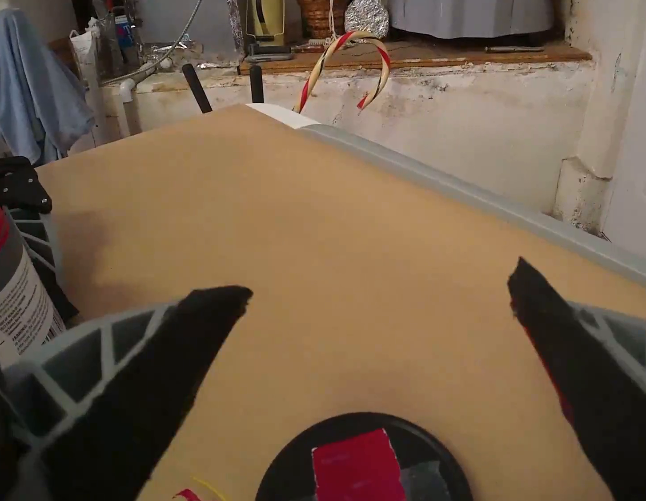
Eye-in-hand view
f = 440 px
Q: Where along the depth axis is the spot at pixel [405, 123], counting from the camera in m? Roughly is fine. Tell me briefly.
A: Roughly 1.29 m.
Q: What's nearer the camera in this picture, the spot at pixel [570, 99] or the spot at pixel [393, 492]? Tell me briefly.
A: The spot at pixel [393, 492], it seems.
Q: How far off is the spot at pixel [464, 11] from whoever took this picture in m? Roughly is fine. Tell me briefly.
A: I'd estimate 1.19 m.
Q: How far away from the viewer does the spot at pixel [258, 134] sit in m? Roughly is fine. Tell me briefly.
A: Approximately 0.40 m.
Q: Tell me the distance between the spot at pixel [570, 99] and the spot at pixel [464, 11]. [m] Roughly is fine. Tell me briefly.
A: 0.46 m
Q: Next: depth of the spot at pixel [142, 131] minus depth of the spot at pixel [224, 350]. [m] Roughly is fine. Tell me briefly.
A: 1.10 m farther.
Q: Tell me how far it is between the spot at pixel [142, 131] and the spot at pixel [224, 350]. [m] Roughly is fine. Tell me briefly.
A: Approximately 1.28 m.
